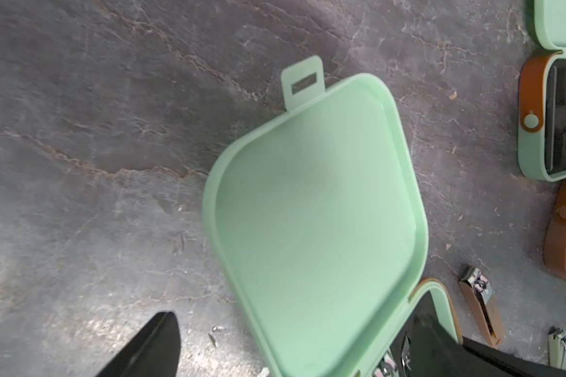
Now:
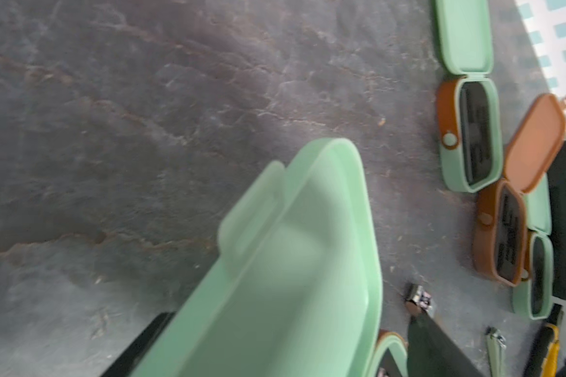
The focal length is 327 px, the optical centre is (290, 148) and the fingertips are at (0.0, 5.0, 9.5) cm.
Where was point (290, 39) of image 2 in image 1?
[362, 4]
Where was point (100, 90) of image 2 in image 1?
[189, 46]
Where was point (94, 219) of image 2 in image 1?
[179, 157]
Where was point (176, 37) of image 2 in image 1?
out of view
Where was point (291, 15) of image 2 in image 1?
out of view
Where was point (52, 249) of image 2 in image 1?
[147, 177]
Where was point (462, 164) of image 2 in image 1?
[542, 149]
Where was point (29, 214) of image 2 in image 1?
[132, 146]
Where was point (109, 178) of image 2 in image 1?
[193, 123]
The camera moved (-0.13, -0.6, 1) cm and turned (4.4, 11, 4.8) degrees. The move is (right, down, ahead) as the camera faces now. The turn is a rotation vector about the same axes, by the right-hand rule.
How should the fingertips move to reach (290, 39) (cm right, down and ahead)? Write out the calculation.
Same point in image 1: (362, 4)
Lens distortion: small
Without the rotation = (362, 4) rotated by (-4.4, -11, -4.8) degrees = (286, 33)
Parallax in y = 33 - 39 = -6 px, too small to triangulate
Depth by eye ≈ 20.5 cm
Right of the camera ≈ 0.0 cm
Down from the camera ≈ -6.4 cm
From the fingertips = (right, down, depth) - fingertips = (0.0, -6.4, 20.5) - (0.0, 5.0, 9.5) = (0.0, -11.4, 11.0) cm
Between the fingers? no
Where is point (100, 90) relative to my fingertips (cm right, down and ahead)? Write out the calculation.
Same point in image 1: (189, 46)
Lens distortion: small, but non-square pixels can throw off triangulation
Depth by eye ≈ 13.8 cm
Right of the camera = (x - centre x) · depth / focal length = (100 - 290) · 13.8 / 327 = -8.0 cm
Down from the camera = (y - centre y) · depth / focal length = (90 - 148) · 13.8 / 327 = -2.4 cm
From the fingertips = (right, down, depth) - fingertips = (-8.0, -2.4, 13.8) - (0.0, 5.0, 9.5) = (-8.0, -7.4, 4.3) cm
Between the fingers? no
